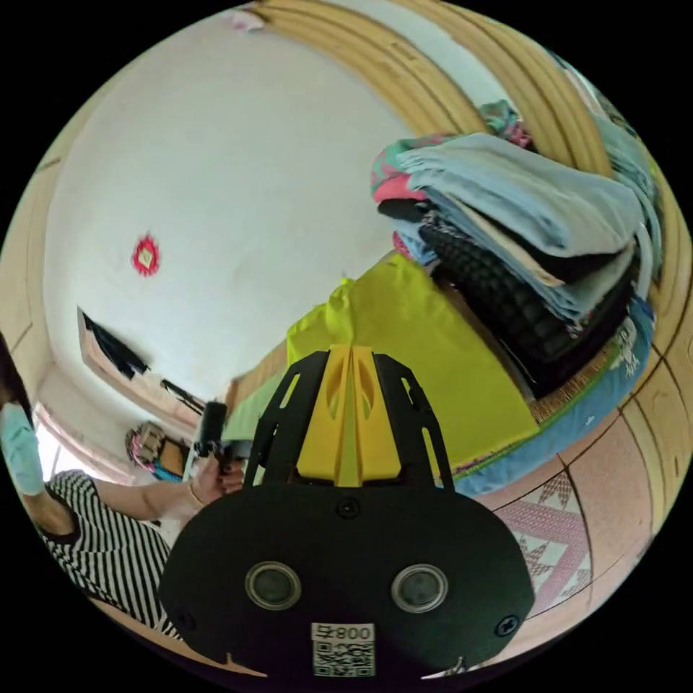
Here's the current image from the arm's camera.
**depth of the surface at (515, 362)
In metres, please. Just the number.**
0.353

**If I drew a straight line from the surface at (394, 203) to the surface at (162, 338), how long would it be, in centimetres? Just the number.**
209.5

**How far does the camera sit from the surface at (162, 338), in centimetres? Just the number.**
143.5

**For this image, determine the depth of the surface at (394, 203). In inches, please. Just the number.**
27.3

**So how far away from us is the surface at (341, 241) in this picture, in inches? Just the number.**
43.7

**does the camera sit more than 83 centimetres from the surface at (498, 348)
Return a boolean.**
false

